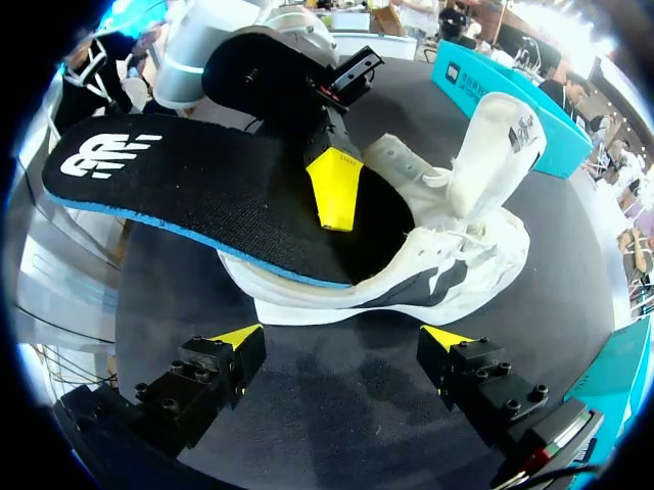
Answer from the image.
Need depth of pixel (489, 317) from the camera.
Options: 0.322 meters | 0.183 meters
0.183 meters
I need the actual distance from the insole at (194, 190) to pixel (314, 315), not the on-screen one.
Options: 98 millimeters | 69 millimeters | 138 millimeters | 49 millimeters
138 millimeters
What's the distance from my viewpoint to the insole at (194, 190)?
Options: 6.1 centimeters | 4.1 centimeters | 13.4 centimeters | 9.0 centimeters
6.1 centimeters
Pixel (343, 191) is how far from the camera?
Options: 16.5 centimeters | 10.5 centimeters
10.5 centimeters
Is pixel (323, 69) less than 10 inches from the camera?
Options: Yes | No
Yes
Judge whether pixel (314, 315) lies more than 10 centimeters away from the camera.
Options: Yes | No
Yes
